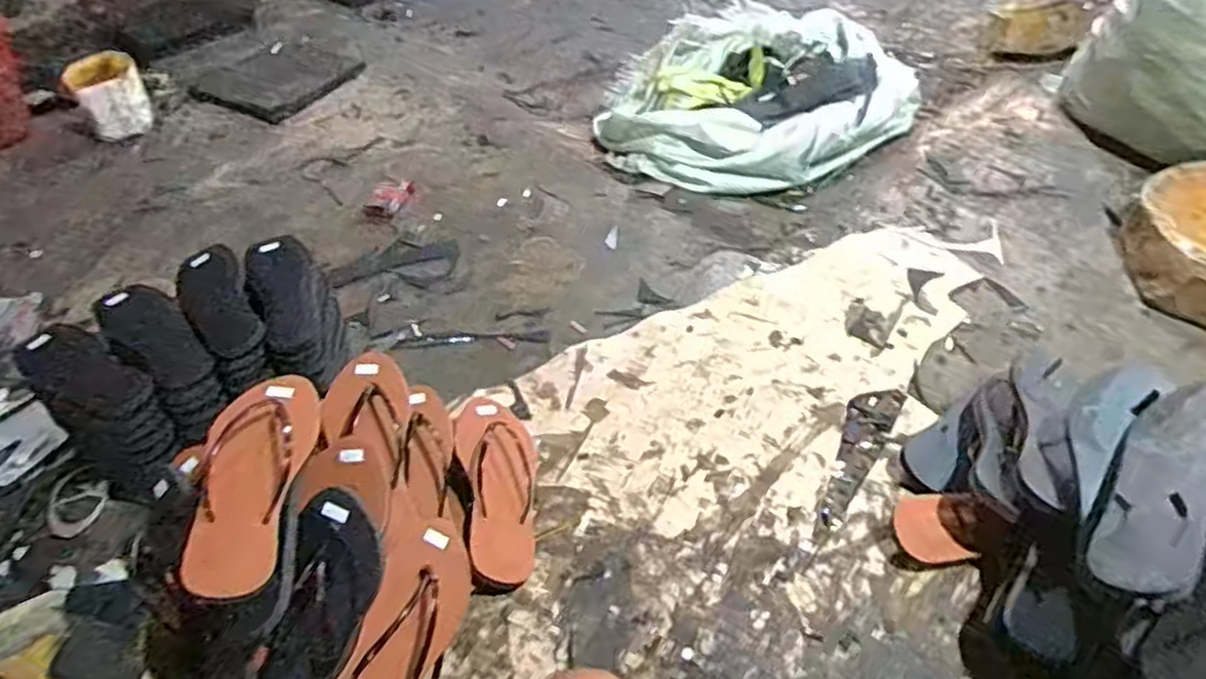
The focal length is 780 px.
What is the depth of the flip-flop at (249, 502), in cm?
72.2
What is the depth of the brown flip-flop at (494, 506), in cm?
90.7
